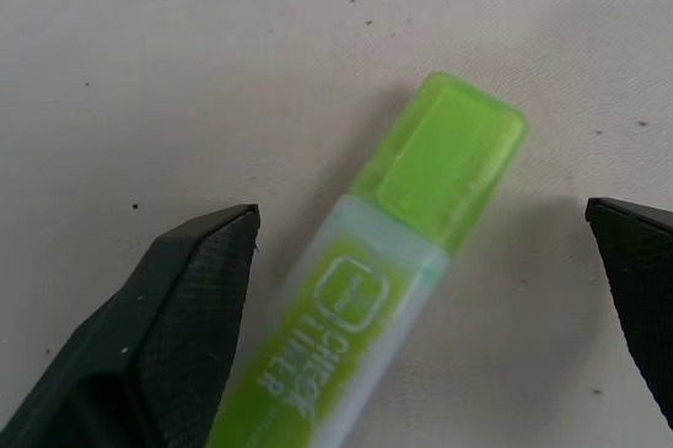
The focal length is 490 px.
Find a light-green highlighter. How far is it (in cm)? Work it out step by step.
Location: (376, 271)
Endpoints: (302, 256), (413, 322)
Size in pixels = √((413 − 302)² + (322 − 256)²) = 129 px
Real size ≈ 2.3 cm
Depth = focal length × real size / size in pixels = 490 × 2.3 / 129 = 8.7 cm
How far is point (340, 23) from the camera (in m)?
0.123
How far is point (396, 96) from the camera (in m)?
0.115
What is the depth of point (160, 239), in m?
0.073
